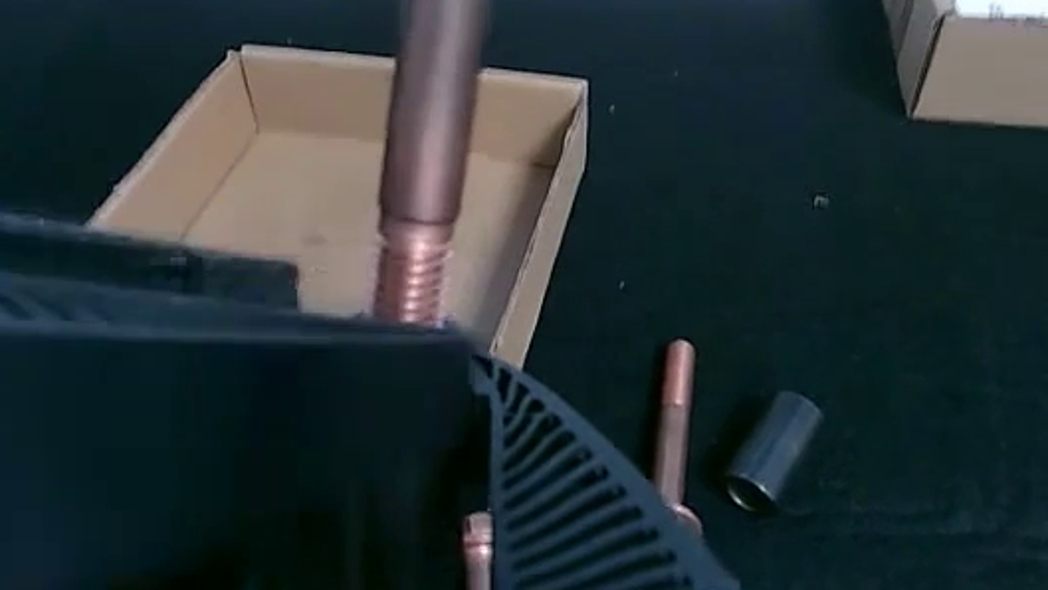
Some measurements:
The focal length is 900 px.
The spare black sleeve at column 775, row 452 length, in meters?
Maybe 0.039 m.
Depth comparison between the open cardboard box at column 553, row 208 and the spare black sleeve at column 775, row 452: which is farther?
The open cardboard box sits farther back.
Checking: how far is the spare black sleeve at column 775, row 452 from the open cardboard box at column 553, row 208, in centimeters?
Estimated: 11.4 cm.
